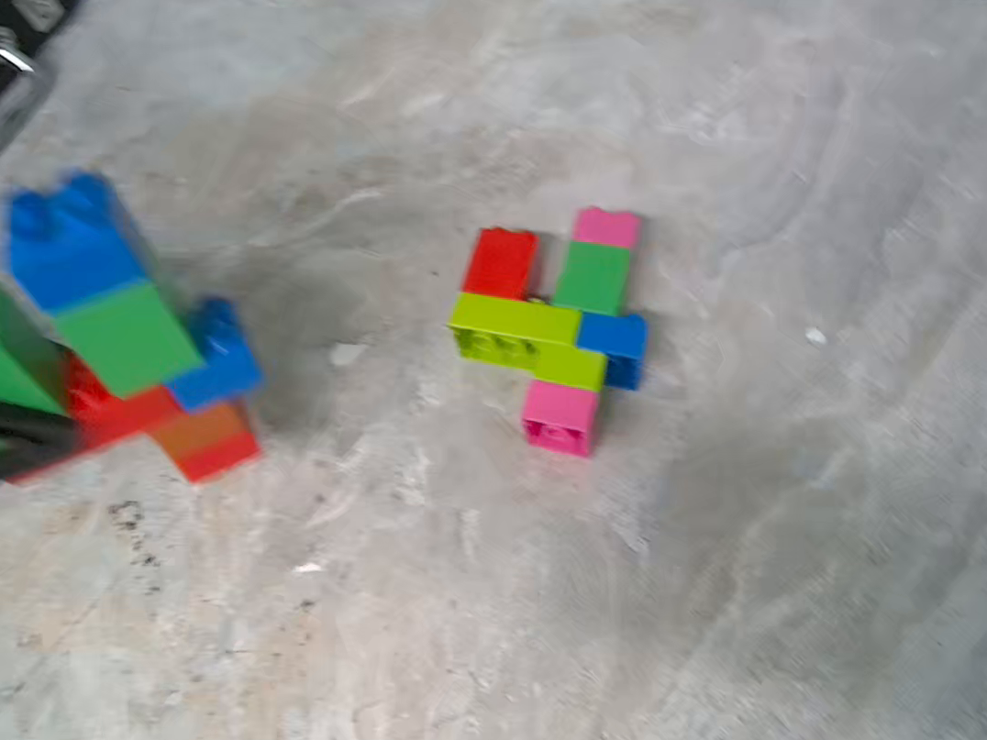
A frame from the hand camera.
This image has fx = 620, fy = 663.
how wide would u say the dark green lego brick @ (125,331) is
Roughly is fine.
3 centimetres
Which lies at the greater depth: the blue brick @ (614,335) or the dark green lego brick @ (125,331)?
The blue brick
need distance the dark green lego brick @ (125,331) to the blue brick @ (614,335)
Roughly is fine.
21 centimetres
